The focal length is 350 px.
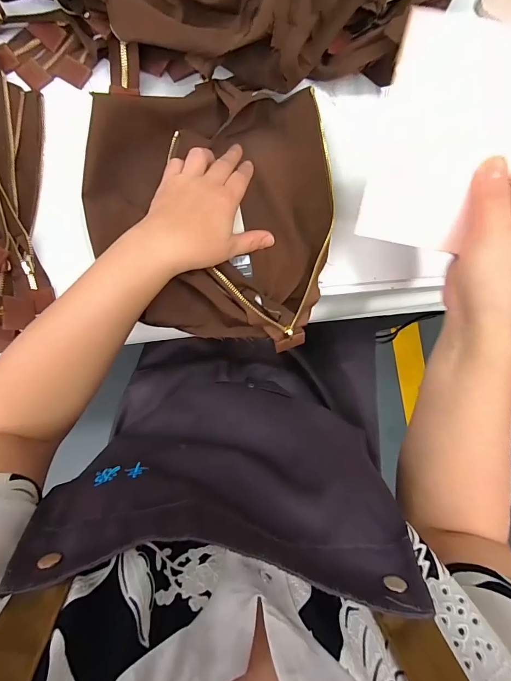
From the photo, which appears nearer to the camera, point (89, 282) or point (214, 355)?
point (89, 282)

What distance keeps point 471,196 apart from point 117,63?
0.385 metres

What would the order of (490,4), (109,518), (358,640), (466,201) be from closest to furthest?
(358,640)
(109,518)
(466,201)
(490,4)

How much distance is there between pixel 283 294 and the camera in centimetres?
37.7

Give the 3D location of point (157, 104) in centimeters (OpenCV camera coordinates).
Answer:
(-9.8, -23.5, 33.2)

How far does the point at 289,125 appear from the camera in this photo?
37.1cm

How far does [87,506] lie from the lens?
23.6cm

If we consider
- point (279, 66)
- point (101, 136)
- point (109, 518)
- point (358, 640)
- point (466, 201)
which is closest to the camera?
point (358, 640)

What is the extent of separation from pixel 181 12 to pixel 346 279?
29.5 centimetres

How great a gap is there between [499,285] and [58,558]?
335 mm

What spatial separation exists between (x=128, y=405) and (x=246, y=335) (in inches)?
10.02

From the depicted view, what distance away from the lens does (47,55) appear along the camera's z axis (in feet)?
1.231

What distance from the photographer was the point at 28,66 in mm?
373

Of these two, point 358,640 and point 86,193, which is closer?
point 358,640

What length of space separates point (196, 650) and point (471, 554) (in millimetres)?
256

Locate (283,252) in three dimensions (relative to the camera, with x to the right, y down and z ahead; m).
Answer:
(0.029, -0.097, 0.382)

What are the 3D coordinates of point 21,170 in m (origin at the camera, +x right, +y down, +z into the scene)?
(-0.255, -0.185, 0.358)

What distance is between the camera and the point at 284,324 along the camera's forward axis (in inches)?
14.69

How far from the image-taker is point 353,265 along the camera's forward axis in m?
0.388

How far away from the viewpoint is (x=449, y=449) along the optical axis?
1.055 ft

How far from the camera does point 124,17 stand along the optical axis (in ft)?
0.977

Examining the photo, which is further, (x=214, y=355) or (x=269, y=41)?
(x=214, y=355)

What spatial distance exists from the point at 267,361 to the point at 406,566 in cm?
43.9
